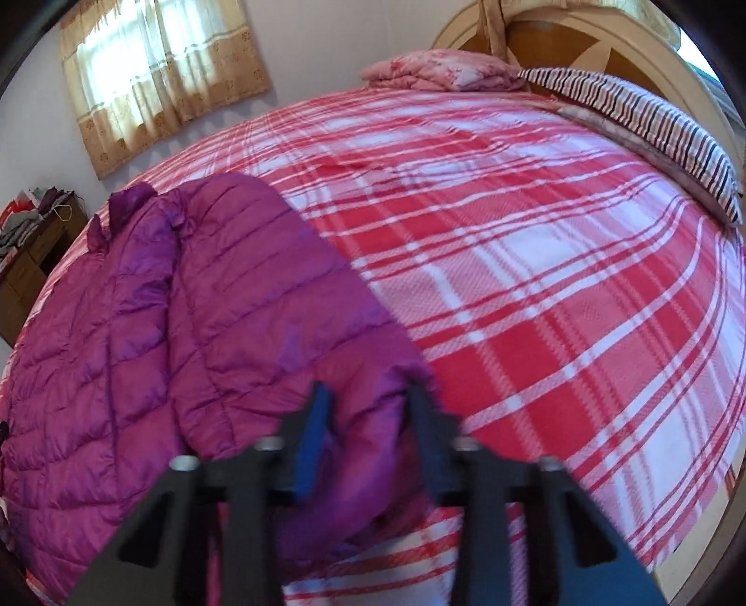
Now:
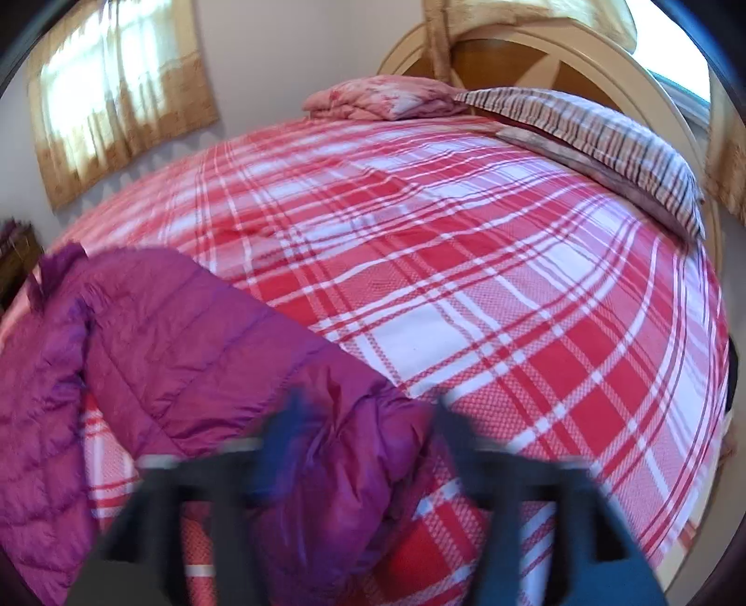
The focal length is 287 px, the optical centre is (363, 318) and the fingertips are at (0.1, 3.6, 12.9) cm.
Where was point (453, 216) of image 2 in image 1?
[539, 170]
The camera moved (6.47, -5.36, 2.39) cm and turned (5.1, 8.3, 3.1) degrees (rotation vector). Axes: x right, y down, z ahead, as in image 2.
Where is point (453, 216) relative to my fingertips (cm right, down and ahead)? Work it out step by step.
Same point in image 1: (539, 170)
Lens distortion: too large to triangulate
Depth by eye ≈ 27.1 cm
Right of the camera ≈ 9.2 cm
Down from the camera ≈ -10.4 cm
Offset = (right, down, depth) - fingertips = (9.2, -10.4, 27.1) - (0.1, 3.6, 12.9) = (9.1, -14.0, 14.2) cm
Between the fingers? no
